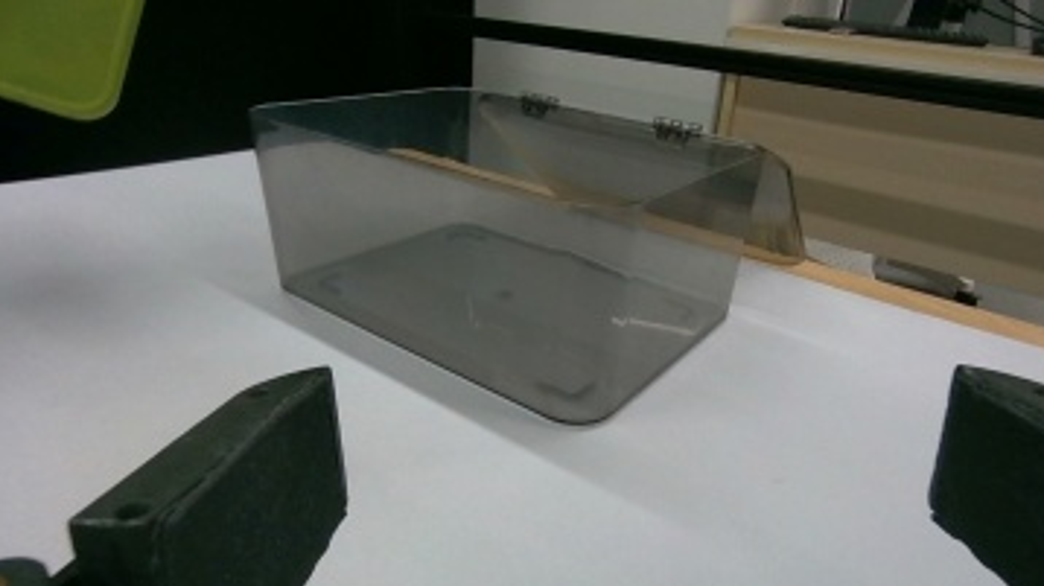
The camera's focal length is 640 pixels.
Edge to edge, how wide is the box?
Answer: 255 mm.
